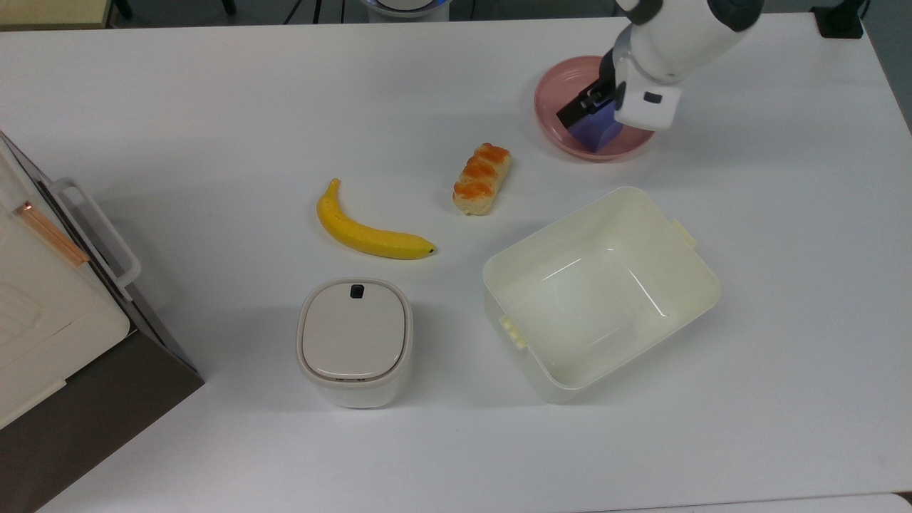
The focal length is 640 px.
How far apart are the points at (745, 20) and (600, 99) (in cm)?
24.1
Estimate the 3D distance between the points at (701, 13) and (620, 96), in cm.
15.0
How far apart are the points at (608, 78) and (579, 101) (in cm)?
4.8
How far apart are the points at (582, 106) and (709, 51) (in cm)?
20.4
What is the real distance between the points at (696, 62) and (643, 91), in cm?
7.5
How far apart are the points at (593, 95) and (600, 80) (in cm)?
2.3
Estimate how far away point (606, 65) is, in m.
0.78
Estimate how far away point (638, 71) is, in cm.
71.5
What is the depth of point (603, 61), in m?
0.80
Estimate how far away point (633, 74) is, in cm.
71.5
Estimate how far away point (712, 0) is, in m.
0.58
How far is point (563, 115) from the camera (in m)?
0.86
